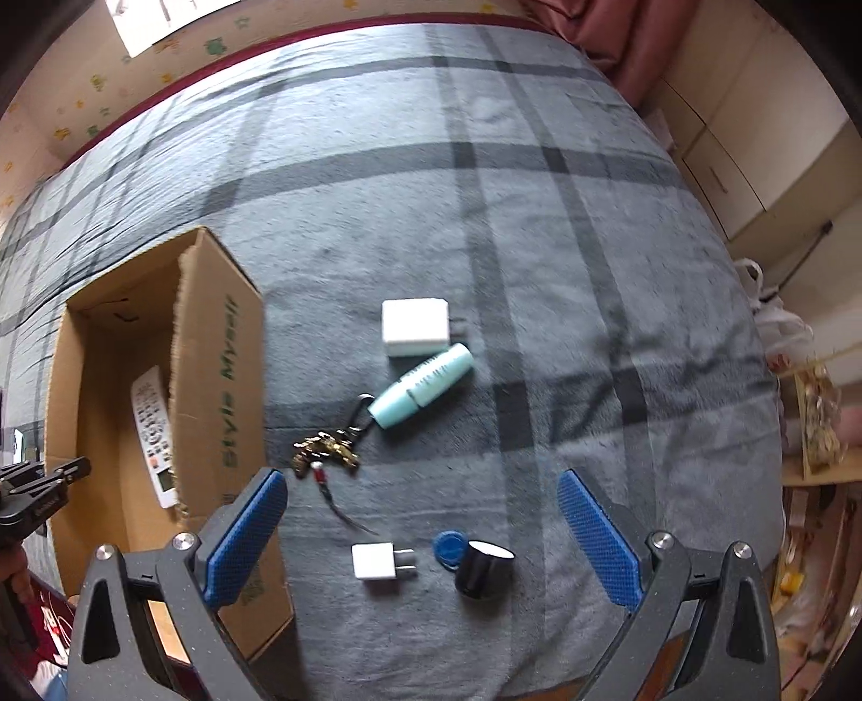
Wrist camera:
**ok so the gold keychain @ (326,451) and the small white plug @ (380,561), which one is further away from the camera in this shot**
Comparing how far the gold keychain @ (326,451) and the small white plug @ (380,561) are from the camera, the farther is the gold keychain.

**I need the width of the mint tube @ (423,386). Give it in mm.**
The mint tube @ (423,386) is approximately 29 millimetres in width.

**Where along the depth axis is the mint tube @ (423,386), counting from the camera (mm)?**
The distance from the camera to the mint tube @ (423,386) is 243 millimetres.

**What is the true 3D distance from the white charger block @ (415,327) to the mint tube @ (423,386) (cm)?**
distance from the white charger block @ (415,327) to the mint tube @ (423,386) is roughly 4.6 centimetres

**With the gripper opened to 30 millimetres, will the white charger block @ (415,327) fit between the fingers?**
No

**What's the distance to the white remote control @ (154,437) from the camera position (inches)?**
The depth of the white remote control @ (154,437) is 9.0 inches.

